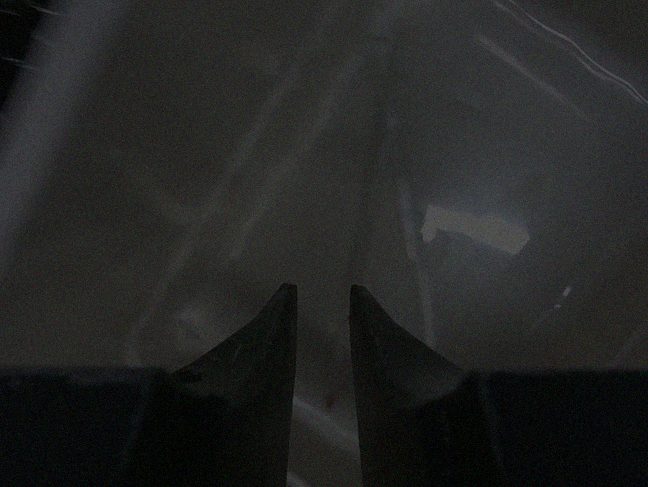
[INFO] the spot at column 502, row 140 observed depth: 211 mm
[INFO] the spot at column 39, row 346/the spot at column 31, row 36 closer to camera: the spot at column 31, row 36
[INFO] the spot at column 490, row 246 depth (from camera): 223 mm
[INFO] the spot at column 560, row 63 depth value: 200 mm
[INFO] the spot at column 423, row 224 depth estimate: 226 mm
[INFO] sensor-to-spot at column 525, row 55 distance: 202 mm
